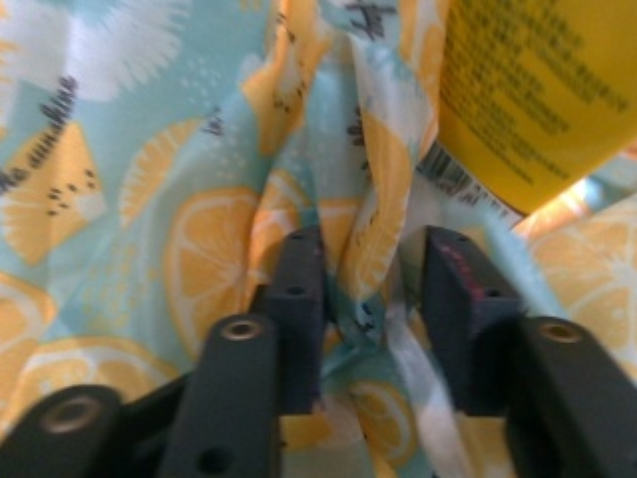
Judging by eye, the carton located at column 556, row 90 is 7.0 cm from the camera.
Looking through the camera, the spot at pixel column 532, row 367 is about 6.1 cm away.
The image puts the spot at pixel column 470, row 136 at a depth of 9.5 cm.
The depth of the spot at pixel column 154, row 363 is 9.3 cm.
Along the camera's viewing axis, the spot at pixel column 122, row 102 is 9.9 cm out.
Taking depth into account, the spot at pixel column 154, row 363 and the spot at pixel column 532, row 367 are 7.4 cm apart.
